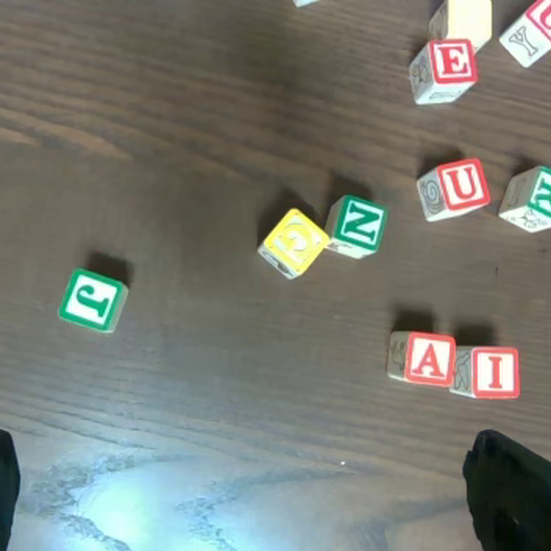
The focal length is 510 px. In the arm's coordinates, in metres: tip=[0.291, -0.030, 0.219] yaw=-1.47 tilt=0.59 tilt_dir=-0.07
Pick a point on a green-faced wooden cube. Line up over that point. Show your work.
Green-faced wooden cube: pixel (97, 294)
Going straight down, the gripper lands at: (195, 379)
Error right in the picture ≈ -0.058 m
Error up in the picture ≈ 0.049 m
Picture right, in the arm's axes = (cos(yaw), sin(yaw)) = (cos(-1.47), sin(-1.47)) = (0.101, -0.995)
Picture up, in the arm's axes = (-sin(yaw), cos(yaw)) = (0.995, 0.101)
Move = error right × picture right + error up × picture up = -0.058 × (0.101, -0.995) + 0.049 × (0.995, 0.101) = (0.043, 0.063) m
New position = tip + move = (0.291, -0.030) + (0.043, 0.063) = (0.334, 0.033) m
Distance to move = √(0.043² + 0.063²) = 0.076 m
Already lined up (within 0.02 m)? 0.076 ≥ 0.02, so no
